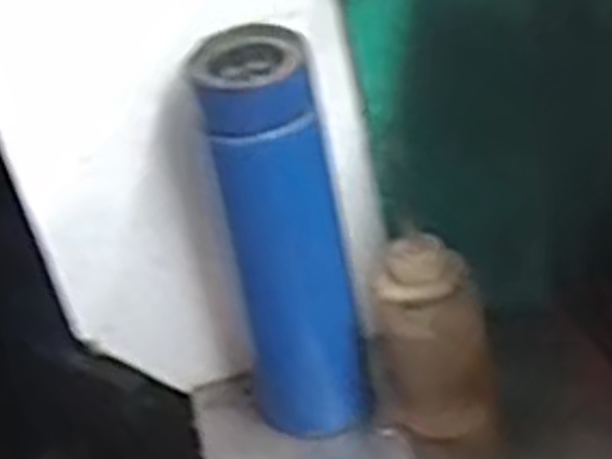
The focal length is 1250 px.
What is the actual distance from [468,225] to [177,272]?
17.4 cm

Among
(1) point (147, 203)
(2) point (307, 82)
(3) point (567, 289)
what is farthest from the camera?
(3) point (567, 289)

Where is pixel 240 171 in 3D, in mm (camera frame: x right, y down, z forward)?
(-34, -30, 648)

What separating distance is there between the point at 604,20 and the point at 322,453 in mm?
293

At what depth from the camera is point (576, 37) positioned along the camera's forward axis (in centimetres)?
70.5

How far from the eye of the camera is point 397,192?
73.6cm

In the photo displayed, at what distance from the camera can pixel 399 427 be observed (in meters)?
0.71

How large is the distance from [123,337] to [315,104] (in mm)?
202

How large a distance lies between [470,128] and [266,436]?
8.40 inches

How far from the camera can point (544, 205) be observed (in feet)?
2.44

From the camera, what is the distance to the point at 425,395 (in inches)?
26.07

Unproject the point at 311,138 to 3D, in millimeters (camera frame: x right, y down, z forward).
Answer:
(3, -46, 641)

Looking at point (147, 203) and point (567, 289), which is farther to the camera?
point (567, 289)

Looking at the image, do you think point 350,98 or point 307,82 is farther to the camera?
point 350,98

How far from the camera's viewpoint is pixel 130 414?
140.8 cm

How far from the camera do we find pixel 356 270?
0.70 m

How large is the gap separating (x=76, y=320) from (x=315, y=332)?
13.6 cm

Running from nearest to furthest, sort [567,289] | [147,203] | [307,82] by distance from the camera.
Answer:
[307,82], [147,203], [567,289]

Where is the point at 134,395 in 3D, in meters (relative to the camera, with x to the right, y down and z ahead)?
(-0.188, 0.183, 1.403)

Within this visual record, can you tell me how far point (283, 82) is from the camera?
613 millimetres

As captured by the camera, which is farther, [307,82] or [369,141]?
[369,141]

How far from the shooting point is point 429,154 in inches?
28.69

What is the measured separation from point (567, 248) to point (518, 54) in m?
0.12
